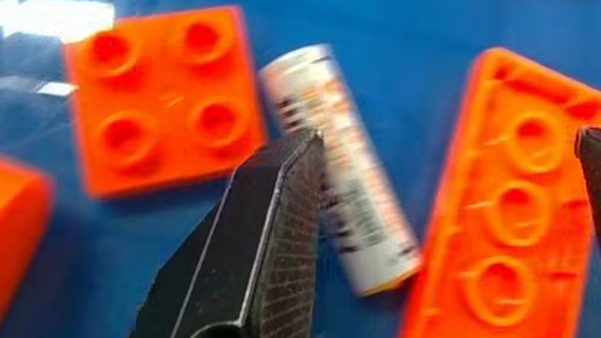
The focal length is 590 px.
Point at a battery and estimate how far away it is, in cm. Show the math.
Pixel: (308, 95)
Edge pixels: (290, 52), (393, 287)
Size in the image = sqrt((393 - 290)^2 + (287 - 52)^2) = 257 px
Physical size ≈ 4.9 cm
Distance = focal length * physical size / size in the image = 590 * 4.9 / 257 = 11.2 cm
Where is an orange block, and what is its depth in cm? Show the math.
Pixel: (168, 108)
Edge pixels: (74, 116), (255, 82)
Size in the image = sqrt((255 - 74)^2 + (116 - 82)^2) = 184 px
Physical size ≈ 3.2 cm
Distance = focal length * physical size / size in the image = 590 * 3.2 / 184 = 10.3 cm
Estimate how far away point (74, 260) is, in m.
0.105
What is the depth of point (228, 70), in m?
0.110
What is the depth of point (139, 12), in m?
0.123
